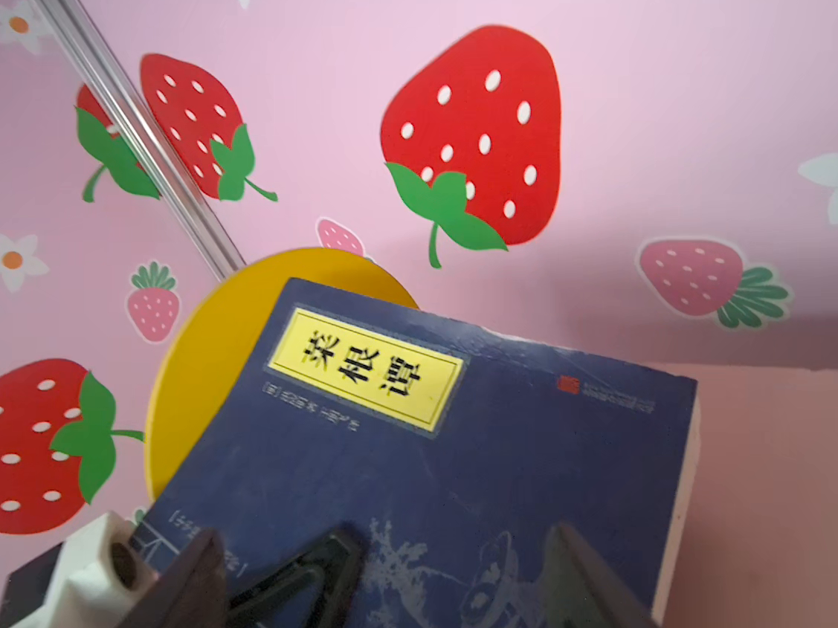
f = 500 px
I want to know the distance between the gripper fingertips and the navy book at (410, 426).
Approximately 9.2 centimetres.

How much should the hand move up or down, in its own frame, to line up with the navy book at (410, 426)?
4.4 centimetres down.

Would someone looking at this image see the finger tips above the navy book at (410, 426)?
No.

